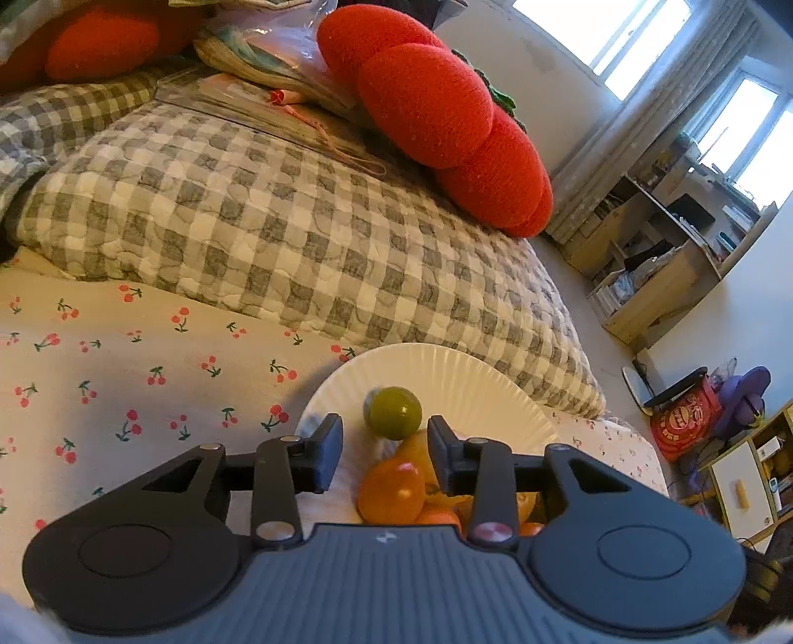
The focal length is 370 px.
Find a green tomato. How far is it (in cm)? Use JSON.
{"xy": [392, 412], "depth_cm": 19.4}
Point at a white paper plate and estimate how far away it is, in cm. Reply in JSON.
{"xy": [455, 385], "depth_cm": 24.9}
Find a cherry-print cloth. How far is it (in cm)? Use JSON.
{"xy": [117, 376], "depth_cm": 16.8}
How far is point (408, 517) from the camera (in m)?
0.164
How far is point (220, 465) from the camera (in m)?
0.084
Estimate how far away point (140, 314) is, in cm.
19.4
